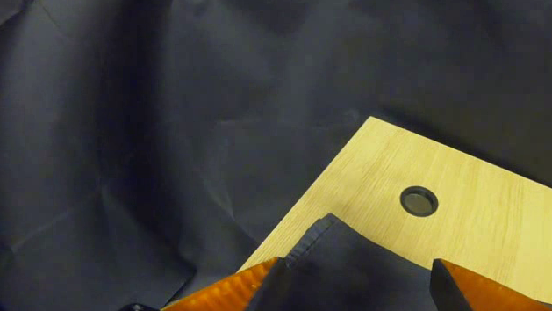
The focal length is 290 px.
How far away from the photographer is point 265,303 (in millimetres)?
113

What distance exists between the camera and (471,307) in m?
0.075

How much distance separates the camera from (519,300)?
0.221 feet

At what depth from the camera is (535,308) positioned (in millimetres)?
57

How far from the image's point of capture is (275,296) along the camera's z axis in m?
0.128

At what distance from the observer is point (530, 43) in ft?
0.582

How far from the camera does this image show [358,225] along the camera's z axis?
302 mm

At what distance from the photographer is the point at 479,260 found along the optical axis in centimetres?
23.7
